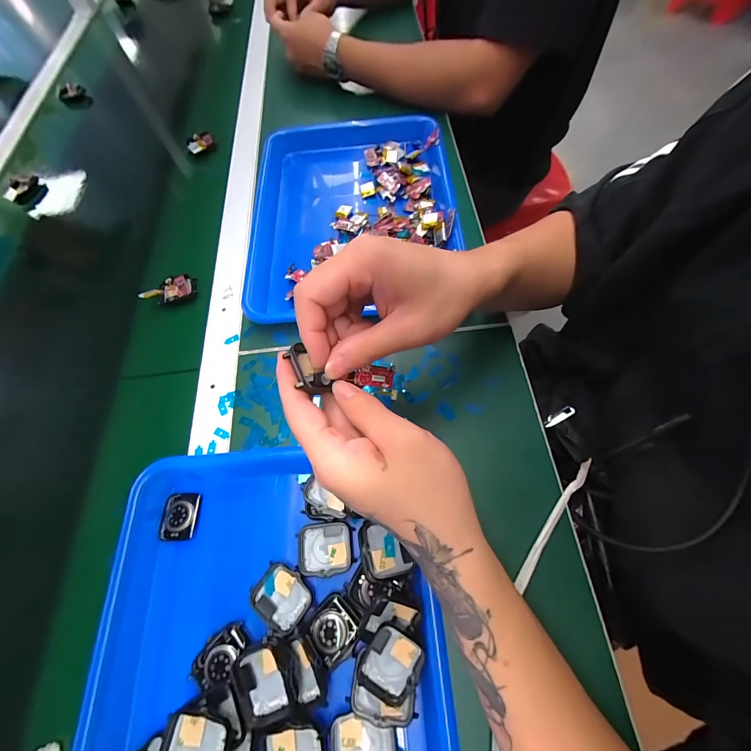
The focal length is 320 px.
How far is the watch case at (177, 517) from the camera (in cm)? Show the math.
Edge pixels: (180, 493), (180, 540)
True span: about 4.2 cm
Span in pixels = 540 - 493 = 47 px
Depth = focal length * true span / span in pixels = 320 * 4.2 / 47 = 28.6 cm
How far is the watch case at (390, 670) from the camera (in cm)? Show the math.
Edge pixels: (411, 638), (372, 693)
True span: about 4.7 cm
Span in pixels = sqrt((411 - 372)^2 + (693 - 638)^2) = 67 px
Depth = focal length * true span / span in pixels = 320 * 4.7 / 67 = 22.4 cm
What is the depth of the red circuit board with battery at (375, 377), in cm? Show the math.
Edge pixels: (350, 375), (394, 379)
True span: about 3.0 cm
Span in pixels = sqrt((394 - 350)^2 + (379 - 375)^2) = 44 px
Depth = focal length * true span / span in pixels = 320 * 3.0 / 44 = 21.8 cm
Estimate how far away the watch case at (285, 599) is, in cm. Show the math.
Edge pixels: (300, 575), (263, 620)
True span: about 4.6 cm
Span in pixels = sqrt((300 - 263)^2 + (620 - 575)^2) = 58 px
Depth = focal length * true span / span in pixels = 320 * 4.6 / 58 = 25.4 cm
